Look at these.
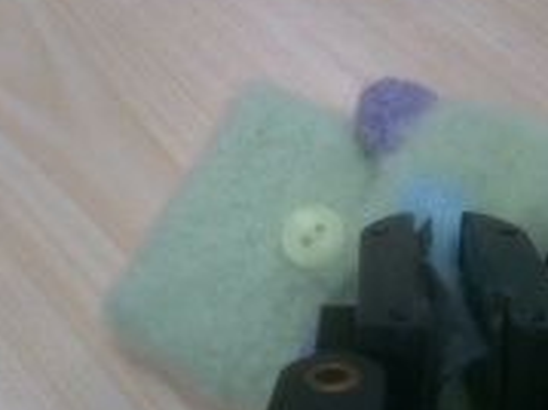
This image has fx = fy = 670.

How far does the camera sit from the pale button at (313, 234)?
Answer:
11.8 centimetres.
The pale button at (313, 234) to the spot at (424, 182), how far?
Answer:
2.2 centimetres.
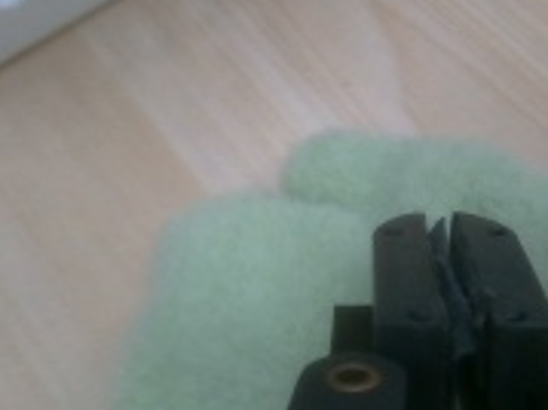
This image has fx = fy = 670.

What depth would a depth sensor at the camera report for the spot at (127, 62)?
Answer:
19.2 centimetres.
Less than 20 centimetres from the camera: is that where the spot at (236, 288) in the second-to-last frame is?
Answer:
Yes.
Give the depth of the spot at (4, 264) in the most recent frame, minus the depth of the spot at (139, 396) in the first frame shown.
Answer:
4.2 centimetres.
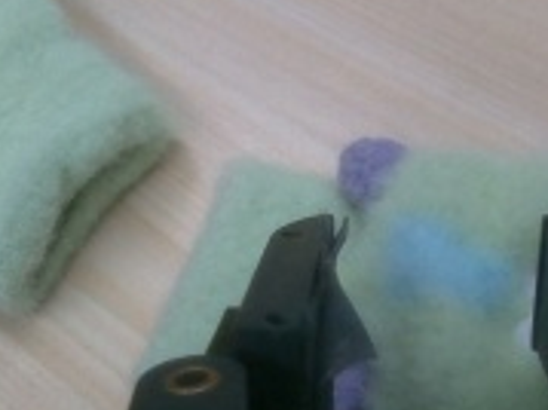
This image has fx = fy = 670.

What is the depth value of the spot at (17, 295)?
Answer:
15.6 centimetres.
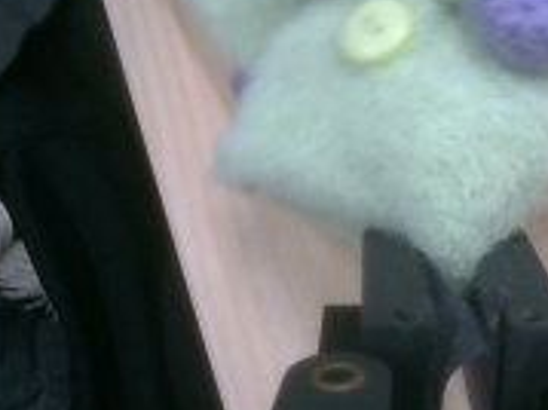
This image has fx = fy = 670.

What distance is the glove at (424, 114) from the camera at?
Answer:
8.5 centimetres.
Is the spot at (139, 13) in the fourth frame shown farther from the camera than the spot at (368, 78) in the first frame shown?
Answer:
Yes.
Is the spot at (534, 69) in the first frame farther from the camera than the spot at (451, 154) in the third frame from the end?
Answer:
No.
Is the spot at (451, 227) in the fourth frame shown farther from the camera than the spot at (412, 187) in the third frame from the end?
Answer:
No.
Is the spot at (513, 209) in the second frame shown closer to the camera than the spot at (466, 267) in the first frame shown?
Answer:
No.
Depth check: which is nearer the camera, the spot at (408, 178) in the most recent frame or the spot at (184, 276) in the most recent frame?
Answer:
The spot at (408, 178) in the most recent frame.
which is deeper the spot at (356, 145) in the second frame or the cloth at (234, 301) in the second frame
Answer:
The spot at (356, 145) in the second frame.
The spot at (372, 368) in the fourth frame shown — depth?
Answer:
6.8 centimetres.
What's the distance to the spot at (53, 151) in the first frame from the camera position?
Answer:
15.7 centimetres.
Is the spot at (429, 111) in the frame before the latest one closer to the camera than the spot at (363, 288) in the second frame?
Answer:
No.
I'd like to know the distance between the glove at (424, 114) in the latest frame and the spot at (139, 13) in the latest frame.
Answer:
11.0 centimetres.
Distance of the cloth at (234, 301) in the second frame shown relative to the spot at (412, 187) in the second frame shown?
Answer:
4.8 centimetres.
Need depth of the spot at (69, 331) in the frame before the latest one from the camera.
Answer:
15.6 centimetres.
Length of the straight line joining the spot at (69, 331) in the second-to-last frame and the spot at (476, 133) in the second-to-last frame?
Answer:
10.4 centimetres.
